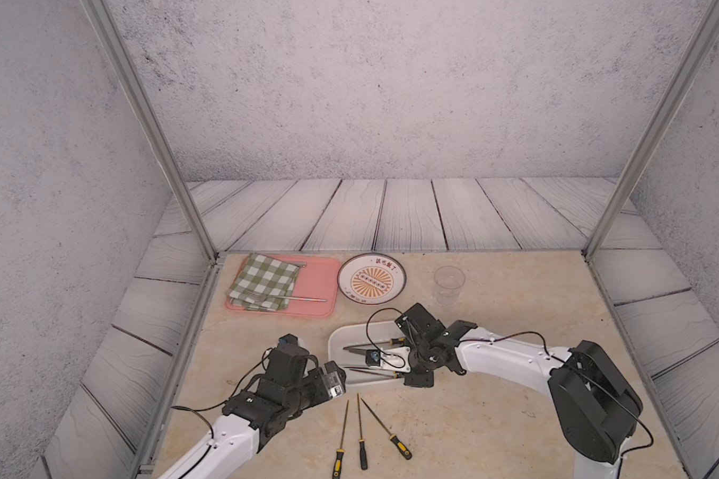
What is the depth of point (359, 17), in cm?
79.8
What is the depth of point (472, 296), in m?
1.132
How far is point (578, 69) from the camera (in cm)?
87.3
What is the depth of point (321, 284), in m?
1.144
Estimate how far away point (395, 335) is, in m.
1.020
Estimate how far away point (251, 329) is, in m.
1.065
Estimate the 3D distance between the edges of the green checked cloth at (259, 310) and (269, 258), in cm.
17.1
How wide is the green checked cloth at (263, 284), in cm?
18.0
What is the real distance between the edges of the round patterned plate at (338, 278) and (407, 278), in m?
0.201
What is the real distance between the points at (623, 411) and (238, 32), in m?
0.948
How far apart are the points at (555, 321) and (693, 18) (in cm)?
70.8
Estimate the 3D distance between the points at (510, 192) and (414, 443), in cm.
71.1
